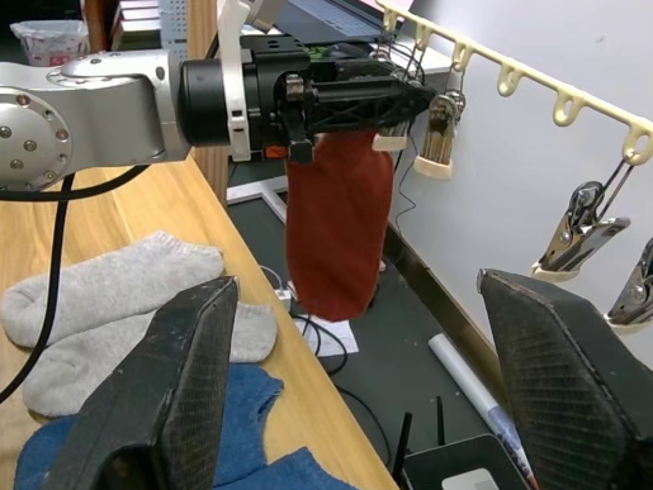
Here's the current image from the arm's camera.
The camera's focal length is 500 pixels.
Of point [633, 374] and point [148, 152], which one is farther from the camera?
1) point [633, 374]
2) point [148, 152]
2) point [148, 152]
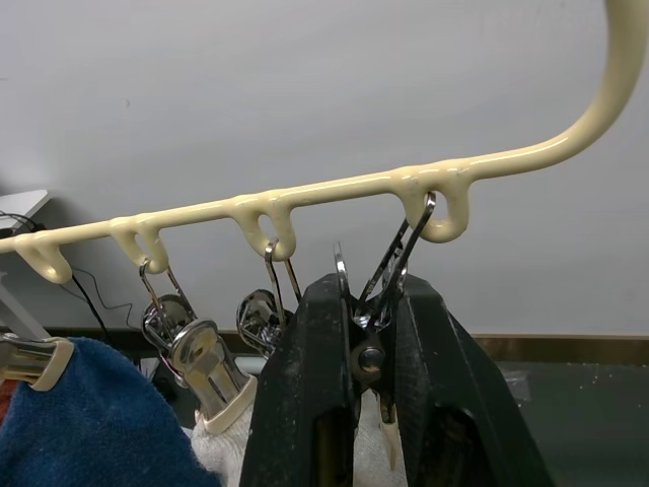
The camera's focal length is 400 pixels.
Of point [391, 306] and point [244, 17], which one is farther from the camera?
1) point [391, 306]
2) point [244, 17]
2) point [244, 17]
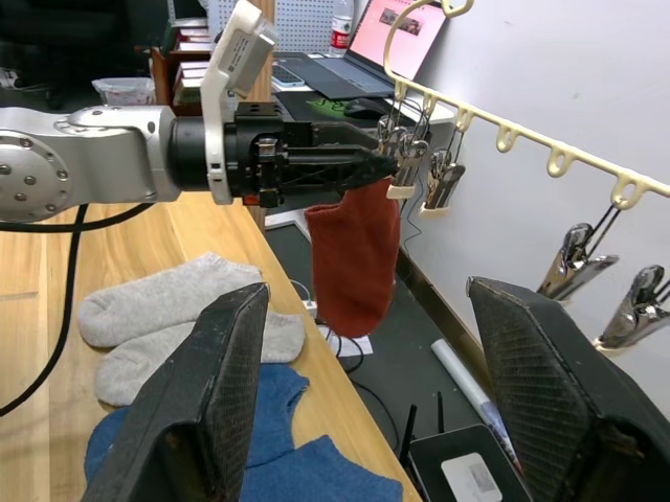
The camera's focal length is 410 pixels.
Of point [498, 294] and point [343, 24], which one is farther from the camera?
1) point [498, 294]
2) point [343, 24]
2) point [343, 24]
